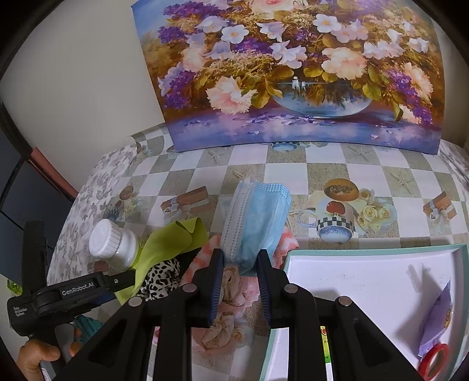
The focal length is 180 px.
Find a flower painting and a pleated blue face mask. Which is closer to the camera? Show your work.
Flower painting: pixel (238, 72), depth ≈ 23.4 cm
Pleated blue face mask: pixel (259, 207), depth ≈ 12.2 cm
Comparison: 12.2 < 23.4
Closer: pleated blue face mask
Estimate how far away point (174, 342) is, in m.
0.044
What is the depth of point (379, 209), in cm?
19.0
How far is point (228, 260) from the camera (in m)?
0.113
